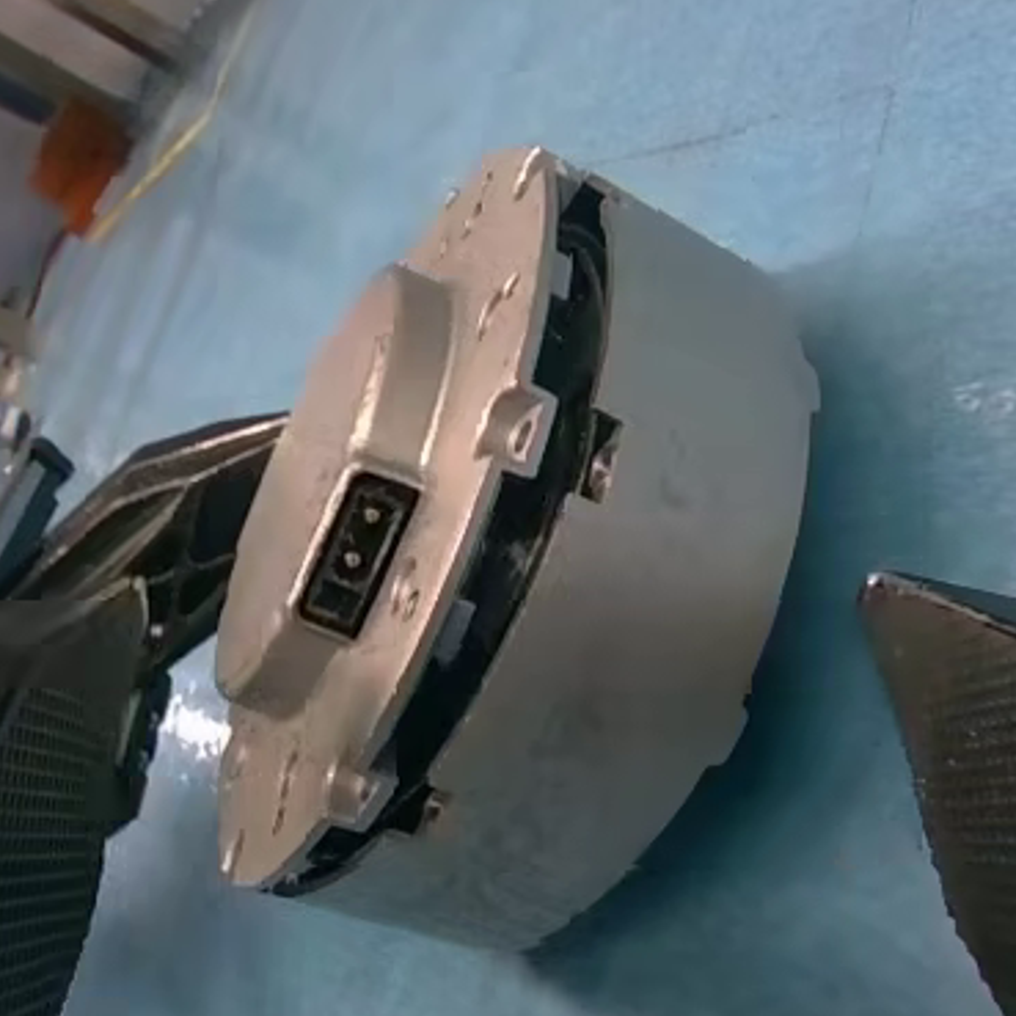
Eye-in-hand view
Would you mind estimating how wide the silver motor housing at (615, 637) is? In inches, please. approx. 2.5 in
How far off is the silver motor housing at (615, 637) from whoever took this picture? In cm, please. approx. 10.5 cm
